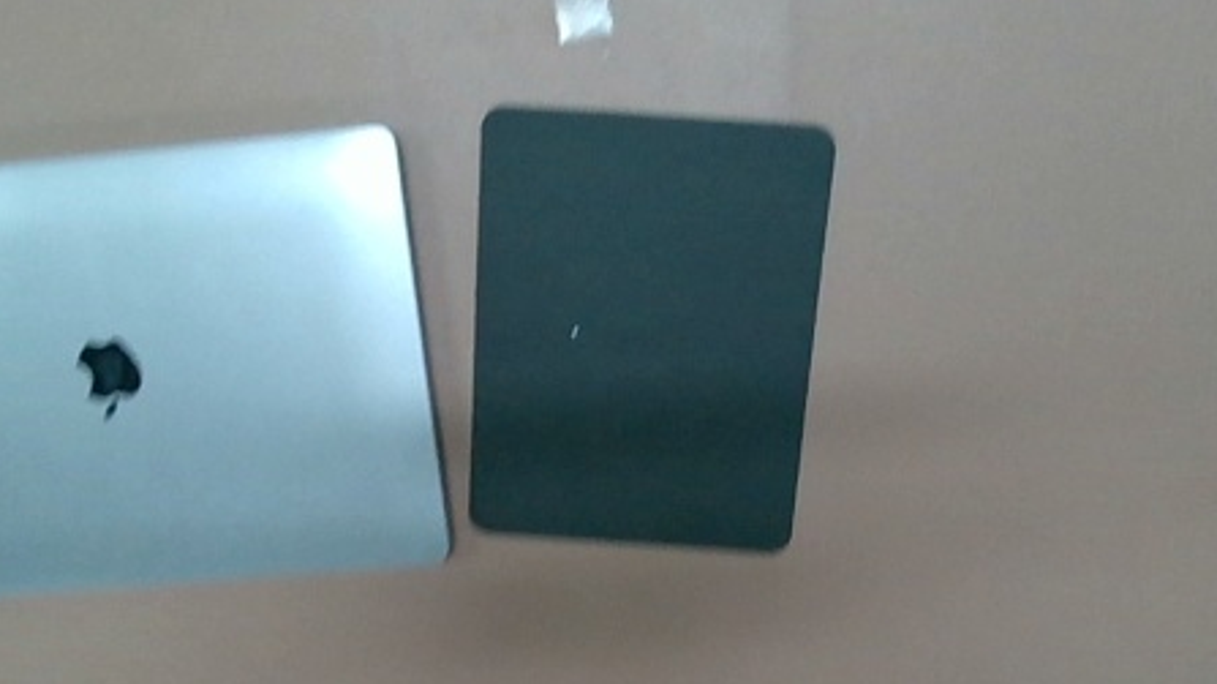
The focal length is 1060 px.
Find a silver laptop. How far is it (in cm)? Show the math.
Location: (110, 369)
Opposite edges: (87, 156), (130, 585)
Apparent size = √((130 − 87)² + (585 − 156)²) = 431 px
True size ≈ 21.2 cm
Distance from the camera = focal length × true size / apparent size = 1060 × 21.2 / 431 = 52.1 cm
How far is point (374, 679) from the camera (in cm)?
56.0
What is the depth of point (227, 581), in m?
0.55
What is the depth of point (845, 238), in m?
0.49
